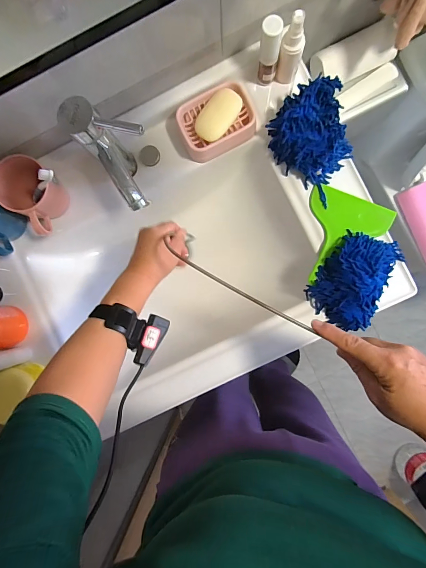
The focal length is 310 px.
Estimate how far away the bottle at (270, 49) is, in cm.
47.6
